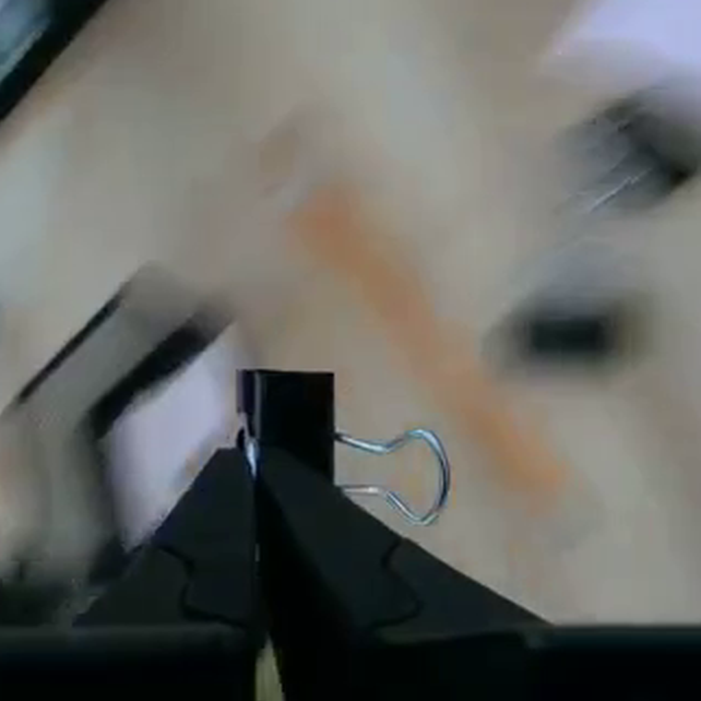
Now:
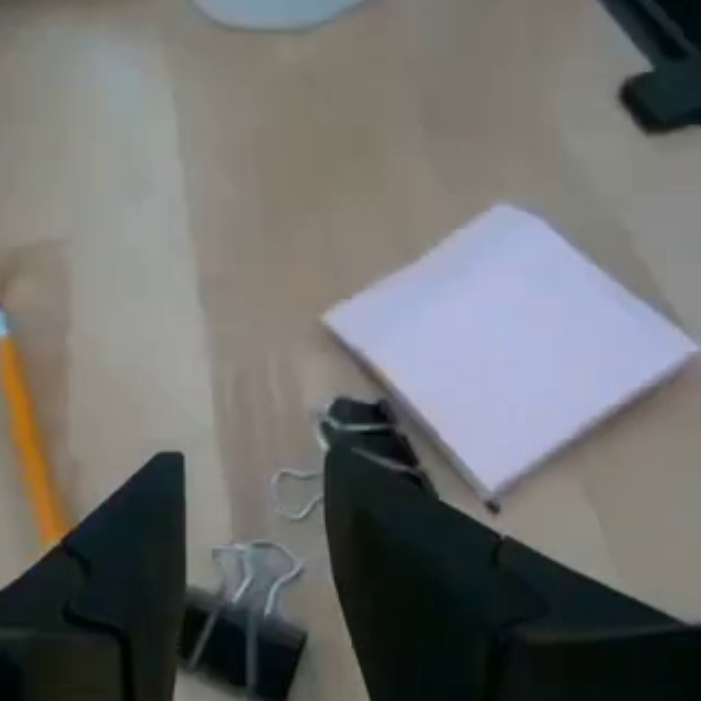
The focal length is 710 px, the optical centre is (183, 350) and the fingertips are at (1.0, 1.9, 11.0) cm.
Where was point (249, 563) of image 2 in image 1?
[565, 264]
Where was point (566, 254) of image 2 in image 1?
out of view
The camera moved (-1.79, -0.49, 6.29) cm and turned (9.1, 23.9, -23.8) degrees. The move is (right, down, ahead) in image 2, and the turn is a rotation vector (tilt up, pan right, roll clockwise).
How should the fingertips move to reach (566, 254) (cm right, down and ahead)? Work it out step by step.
In image 1: out of view, so can't triangulate
Estimated depth ≈ 21.6 cm
Right of the camera = (x − centre x) × depth / focal length = (566 − 183) × 21.6 / 710 = 11.7 cm
Down from the camera = (y − centre y) × depth / focal length = (254 − 350) × 21.6 / 710 = -2.9 cm
Offset = (right, down, depth) − fingertips = (11.7, -2.9, 21.6) − (1.0, 1.9, 11.0) = (10.7, -4.8, 10.6) cm
Between the fingers? no
